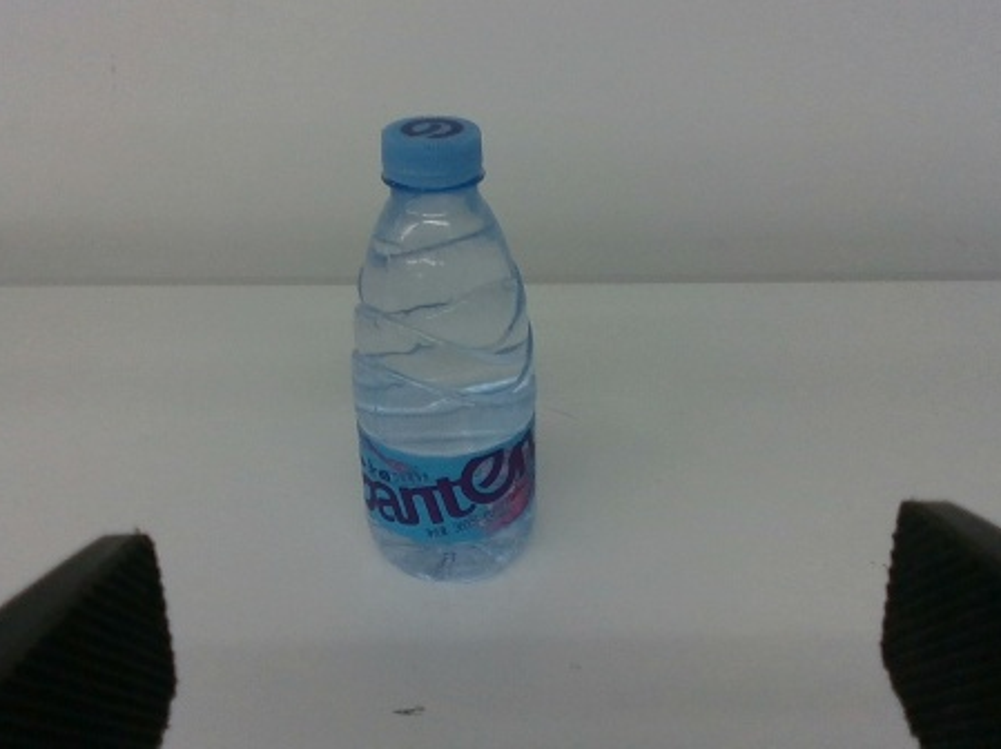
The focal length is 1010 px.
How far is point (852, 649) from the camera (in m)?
0.342
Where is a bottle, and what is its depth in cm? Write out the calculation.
Pixel: (444, 382)
Edges: (355, 348), (531, 348)
Span in pixels = 531 − 355 = 176 px
Real span ≈ 5.8 cm
Distance = focal length × real span / span in pixels = 1010 × 5.8 / 176 = 33.3 cm
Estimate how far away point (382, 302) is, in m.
0.312
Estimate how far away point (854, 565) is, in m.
0.378
